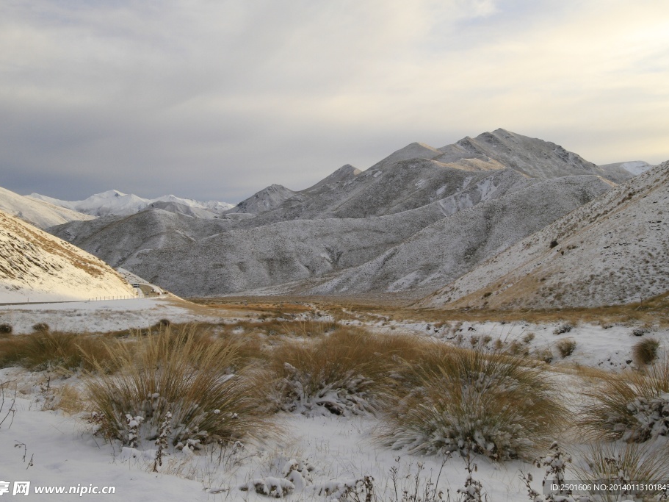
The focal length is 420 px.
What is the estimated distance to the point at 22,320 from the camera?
58.5ft

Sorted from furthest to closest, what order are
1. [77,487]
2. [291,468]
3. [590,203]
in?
[590,203] > [291,468] > [77,487]

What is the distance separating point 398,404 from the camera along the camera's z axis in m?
6.38

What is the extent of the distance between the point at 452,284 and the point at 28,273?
41249mm

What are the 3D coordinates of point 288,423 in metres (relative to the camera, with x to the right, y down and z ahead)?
(-0.68, 2.53, 6.16)

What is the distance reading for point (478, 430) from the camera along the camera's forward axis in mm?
4878

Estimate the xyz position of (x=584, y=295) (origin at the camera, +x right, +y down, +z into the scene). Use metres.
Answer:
(16.30, 2.93, 27.32)

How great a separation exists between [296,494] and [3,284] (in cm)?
3327

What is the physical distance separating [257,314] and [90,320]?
35.5 feet

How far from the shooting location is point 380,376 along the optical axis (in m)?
7.31

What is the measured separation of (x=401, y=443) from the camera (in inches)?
205

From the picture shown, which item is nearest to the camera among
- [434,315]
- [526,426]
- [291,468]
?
[291,468]

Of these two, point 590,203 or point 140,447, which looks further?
point 590,203

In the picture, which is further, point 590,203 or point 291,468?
point 590,203

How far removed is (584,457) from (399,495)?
227 cm

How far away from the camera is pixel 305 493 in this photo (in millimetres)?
3936

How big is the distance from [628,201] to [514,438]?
42.0 meters

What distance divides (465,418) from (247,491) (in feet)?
8.51

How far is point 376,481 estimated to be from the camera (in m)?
4.33

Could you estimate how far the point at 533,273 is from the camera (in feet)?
114

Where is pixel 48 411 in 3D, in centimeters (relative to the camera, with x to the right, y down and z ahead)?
(-388, 219, 574)

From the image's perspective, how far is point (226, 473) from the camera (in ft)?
14.0
